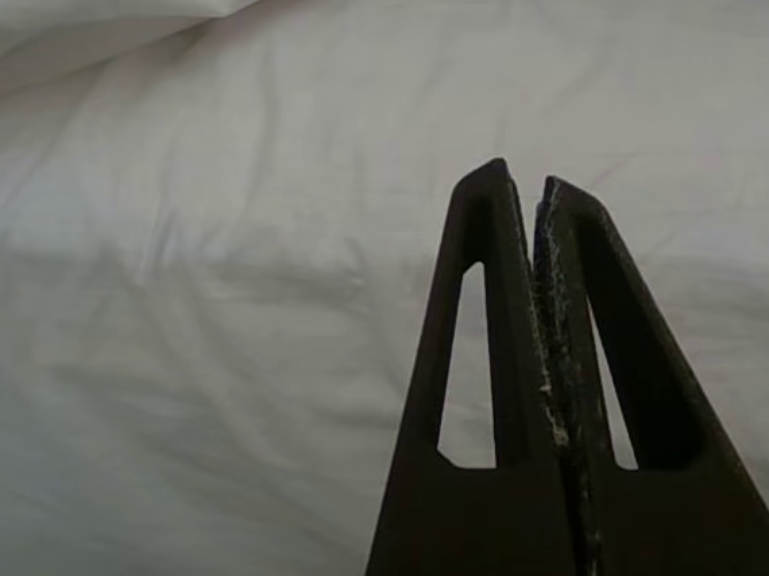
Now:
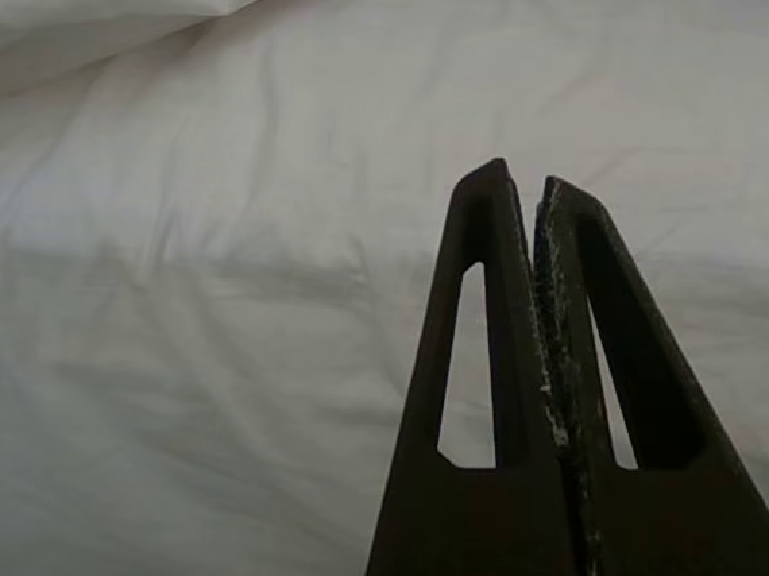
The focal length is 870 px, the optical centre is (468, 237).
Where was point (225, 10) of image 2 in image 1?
[225, 11]
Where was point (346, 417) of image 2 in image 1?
[345, 419]
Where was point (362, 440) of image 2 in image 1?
[361, 442]
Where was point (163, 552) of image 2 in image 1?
[162, 554]
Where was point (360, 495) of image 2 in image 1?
[360, 498]
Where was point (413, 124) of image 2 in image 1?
[413, 127]
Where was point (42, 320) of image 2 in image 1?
[40, 322]
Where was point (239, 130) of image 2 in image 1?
[238, 132]
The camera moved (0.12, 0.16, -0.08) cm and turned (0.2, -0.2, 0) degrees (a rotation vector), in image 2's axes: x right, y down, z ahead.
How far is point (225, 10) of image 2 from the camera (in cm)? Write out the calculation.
In image 1: (225, 11)
Lens distortion: small
With the camera's turn undone = (225, 11) rotated by (-0.2, 0.2, 0) degrees = (228, 14)
Parallax in y = 14 - 10 = 4 px, too small to triangulate
Estimated depth ≈ 28.9 cm
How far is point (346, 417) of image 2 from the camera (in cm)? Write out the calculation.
In image 1: (345, 419)
Lens distortion: small
With the camera's turn undone = (345, 419) rotated by (-0.2, 0.2, 0) degrees = (348, 422)
Parallax in y = 422 - 417 = 5 px, too small to triangulate
Estimated depth ≈ 28.5 cm
